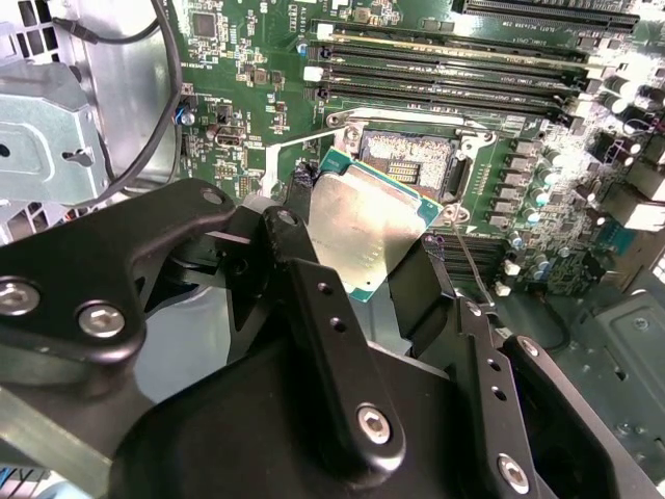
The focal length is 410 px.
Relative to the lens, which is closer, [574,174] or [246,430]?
[246,430]

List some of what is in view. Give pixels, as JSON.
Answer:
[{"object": "thin wire lever", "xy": [473, 263]}]

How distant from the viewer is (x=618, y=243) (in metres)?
0.280

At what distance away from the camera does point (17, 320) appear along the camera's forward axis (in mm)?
57

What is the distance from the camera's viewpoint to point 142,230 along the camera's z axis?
0.086m

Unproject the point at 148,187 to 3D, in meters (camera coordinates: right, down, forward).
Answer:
(-0.129, -0.042, 0.289)

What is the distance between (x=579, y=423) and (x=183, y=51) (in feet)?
0.793

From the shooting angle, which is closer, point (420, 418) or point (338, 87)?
point (420, 418)

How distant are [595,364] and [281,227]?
0.813 feet

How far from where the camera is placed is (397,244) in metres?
0.145

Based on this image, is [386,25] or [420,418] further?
[386,25]

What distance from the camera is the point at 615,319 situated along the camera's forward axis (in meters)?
0.258

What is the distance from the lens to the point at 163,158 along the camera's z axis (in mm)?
273

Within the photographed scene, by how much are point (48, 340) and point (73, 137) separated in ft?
0.469

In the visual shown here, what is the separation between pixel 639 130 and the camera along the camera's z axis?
0.786 feet

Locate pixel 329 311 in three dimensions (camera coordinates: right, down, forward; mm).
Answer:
(0, 13, 84)

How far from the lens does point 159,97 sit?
9.76 inches
